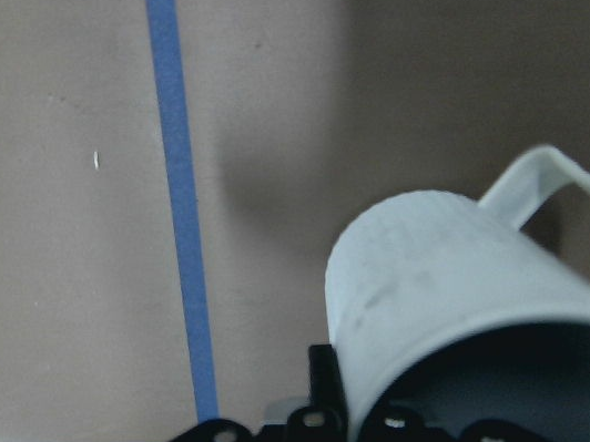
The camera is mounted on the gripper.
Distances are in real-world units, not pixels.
Euclidean the spot at pixel (16, 308)–the spot at pixel (458, 253): 20 centimetres
spatial distance the spot at pixel (342, 98) to the spot at pixel (205, 41): 6 centimetres
the spot at pixel (342, 98) observed depth: 20 centimetres
measured distance the spot at pixel (325, 270) to the spot at pixel (549, 279): 9 centimetres
the spot at pixel (549, 279) or the spot at pixel (16, 308) farther away: the spot at pixel (16, 308)
extra camera distance the spot at pixel (112, 431) compared to the spot at pixel (205, 41): 6 centimetres
